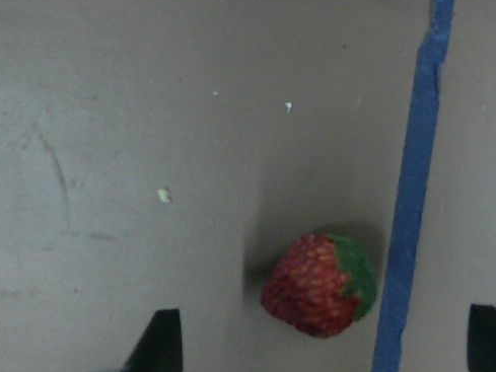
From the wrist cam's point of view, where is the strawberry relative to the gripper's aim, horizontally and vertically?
left by 1 mm and up by 16 mm

